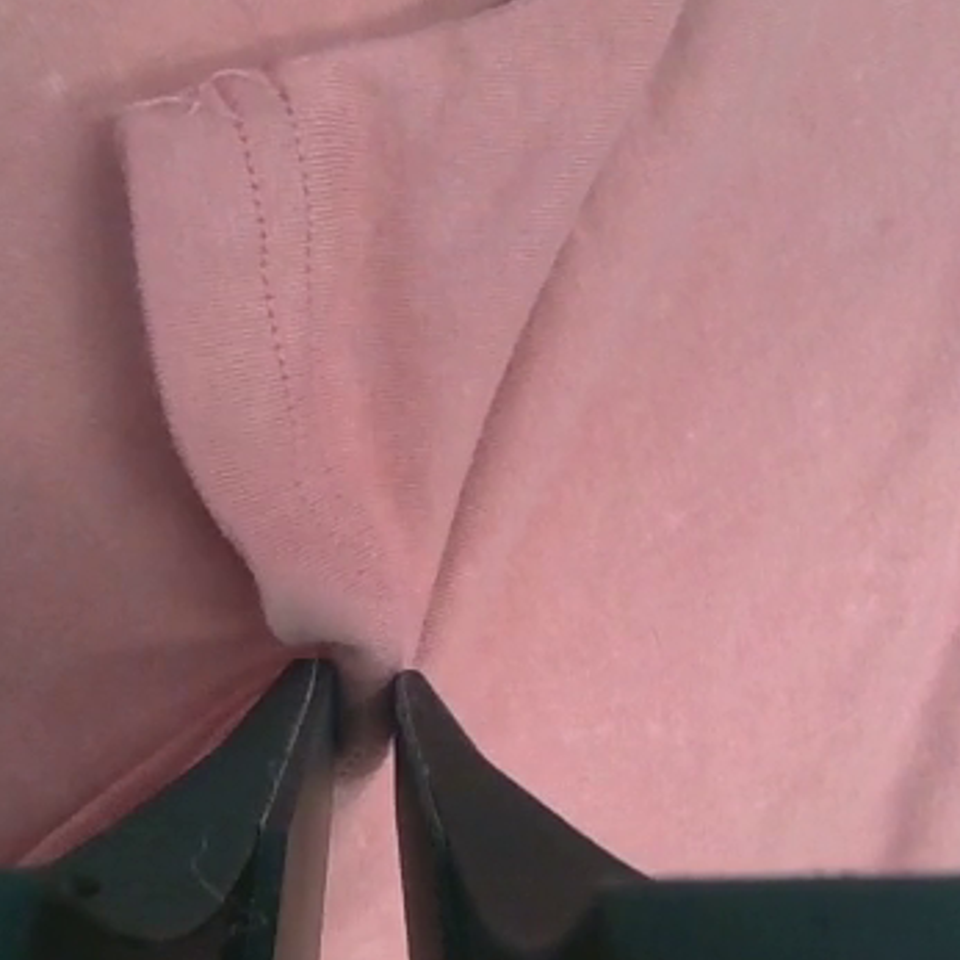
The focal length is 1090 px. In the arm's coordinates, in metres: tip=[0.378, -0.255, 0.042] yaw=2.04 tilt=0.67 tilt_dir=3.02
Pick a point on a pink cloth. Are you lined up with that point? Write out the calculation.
Pink cloth: at (693, 325)
Spot straight below the gripper: (328, 660)
Error right in the image ≈ 0.069 m
Error up in the image ≈ 0.043 m
Image right, in the arm's axes = (cos(yaw), sin(yaw)) = (cos(2.04), sin(2.04)) = (-0.452, 0.892)
Image up, in the arm's axes = (-sin(yaw), cos(yaw)) = (-0.892, -0.452)
Move = error right * image right + error up * image up = 0.069 * (-0.452, 0.892) + 0.043 * (-0.892, -0.452) = (-0.070, 0.042) m
Goal = tip + move = (0.378, -0.255) + (-0.070, 0.042) = (0.308, -0.213) m
Length of the move = sqrt((-0.070)^2 + 0.042^2) = 0.082 m
Lined up (within 0.02 m)? 0.082 >= 0.02, so no
